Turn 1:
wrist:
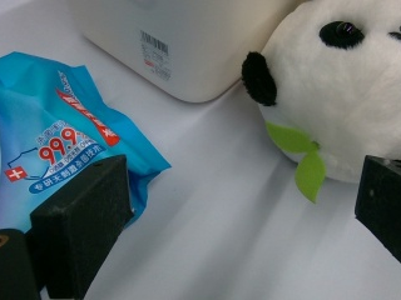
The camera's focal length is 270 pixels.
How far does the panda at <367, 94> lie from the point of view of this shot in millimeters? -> 138 mm
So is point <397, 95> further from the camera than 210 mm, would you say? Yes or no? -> no
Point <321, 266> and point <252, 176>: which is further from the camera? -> point <252, 176>
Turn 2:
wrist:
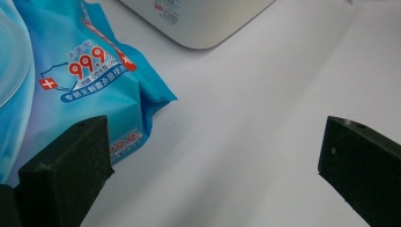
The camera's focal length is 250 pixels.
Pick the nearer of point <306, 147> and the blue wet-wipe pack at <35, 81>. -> the blue wet-wipe pack at <35, 81>
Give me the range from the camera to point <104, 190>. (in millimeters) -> 162 mm
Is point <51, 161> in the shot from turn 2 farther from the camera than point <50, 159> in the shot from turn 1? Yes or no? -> no
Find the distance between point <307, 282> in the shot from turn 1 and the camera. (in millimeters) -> 172 mm
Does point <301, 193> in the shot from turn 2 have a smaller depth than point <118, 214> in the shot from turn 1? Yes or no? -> no
